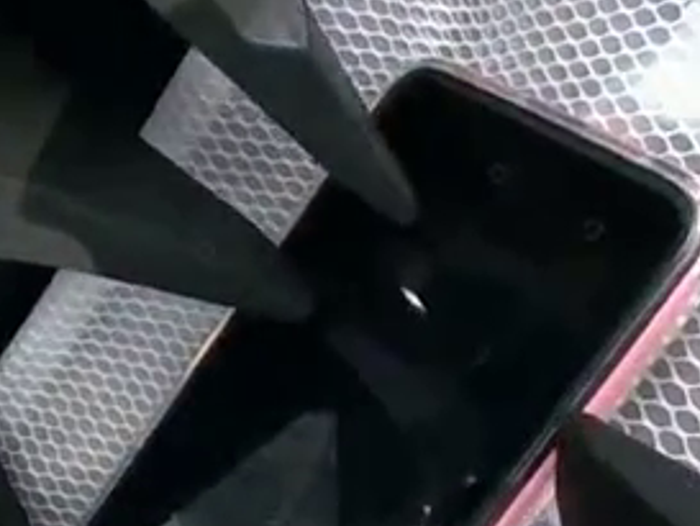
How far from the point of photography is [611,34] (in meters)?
0.127

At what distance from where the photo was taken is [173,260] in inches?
4.72

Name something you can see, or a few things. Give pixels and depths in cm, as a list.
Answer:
- phone (537, 293): 12.0 cm

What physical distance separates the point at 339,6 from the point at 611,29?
0.162 feet

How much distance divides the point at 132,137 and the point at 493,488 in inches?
2.93

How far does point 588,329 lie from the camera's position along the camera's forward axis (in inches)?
4.52

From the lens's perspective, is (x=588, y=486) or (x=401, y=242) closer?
(x=588, y=486)

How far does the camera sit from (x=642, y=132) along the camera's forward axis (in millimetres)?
121

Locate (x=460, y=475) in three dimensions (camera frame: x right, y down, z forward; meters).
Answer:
(0.016, 0.031, 0.120)

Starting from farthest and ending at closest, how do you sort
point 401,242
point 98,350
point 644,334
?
point 98,350 > point 401,242 > point 644,334

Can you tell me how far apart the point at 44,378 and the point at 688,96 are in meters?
0.131

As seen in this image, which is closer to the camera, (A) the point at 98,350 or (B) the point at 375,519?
(B) the point at 375,519

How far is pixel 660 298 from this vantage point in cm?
11.1

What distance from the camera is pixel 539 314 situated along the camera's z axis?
119mm

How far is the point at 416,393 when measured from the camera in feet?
0.413

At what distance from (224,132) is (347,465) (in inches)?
2.61

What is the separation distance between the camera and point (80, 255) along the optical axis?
0.115m

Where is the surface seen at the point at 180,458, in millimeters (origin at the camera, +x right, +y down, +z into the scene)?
(-30, 35, 147)
